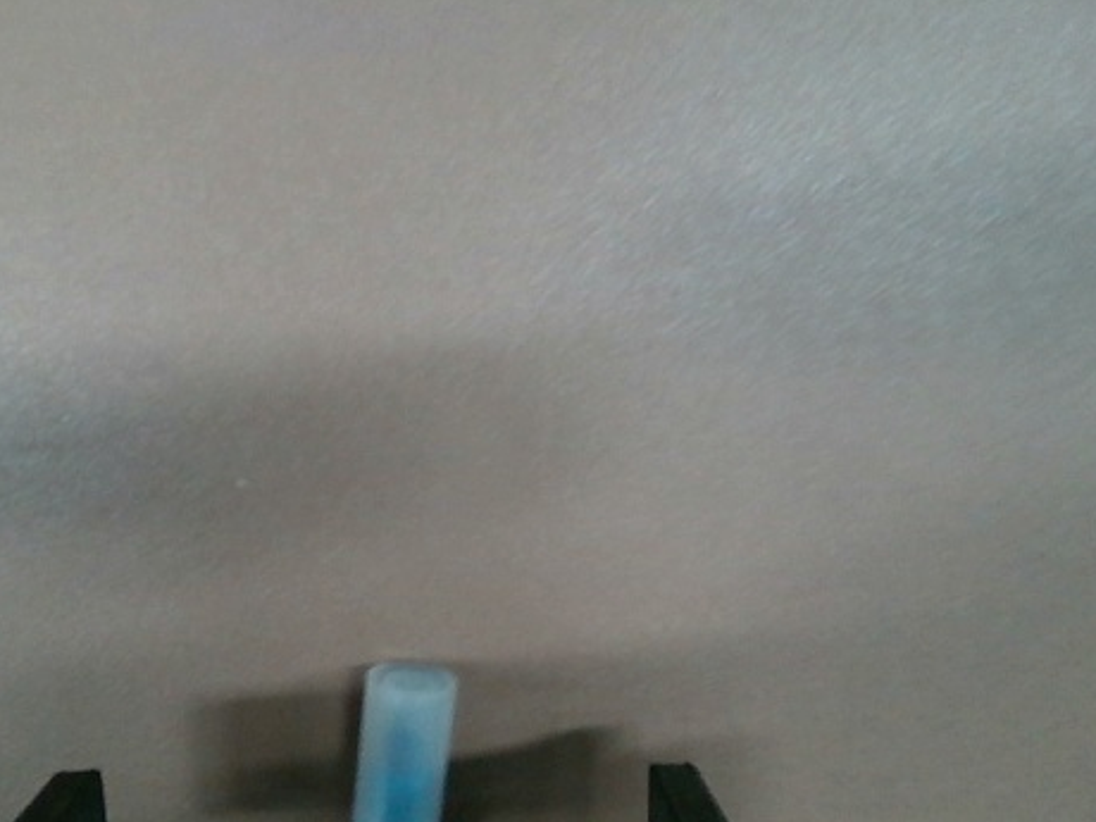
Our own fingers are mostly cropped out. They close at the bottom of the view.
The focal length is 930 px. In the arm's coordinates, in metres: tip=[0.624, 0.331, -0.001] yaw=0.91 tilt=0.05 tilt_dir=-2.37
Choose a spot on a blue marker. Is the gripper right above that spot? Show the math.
Blue marker: pixel (411, 699)
Where the gripper would land: (378, 782)
Offset right in the picture ≈ 0.006 m
Offset up in the picture ≈ 0.015 m
Picture right, in the arm's axes = (cos(yaw), sin(yaw)) = (cos(0.91), sin(0.91)) = (0.614, 0.790)
Picture up, in the arm's axes = (-sin(yaw), cos(yaw)) = (-0.790, 0.614)
Move = offset right × picture right + offset up × picture up = 0.006 × (0.614, 0.790) + 0.015 × (-0.790, 0.614) = (-0.008, 0.014) m
Target = tip + move = (0.624, 0.331) + (-0.008, 0.014) = (0.616, 0.345) m
Length of the move = √((-0.008)² + 0.014²) = 0.016 m
Lined up (within 0.02 m)? 0.016 < 0.02, so yes
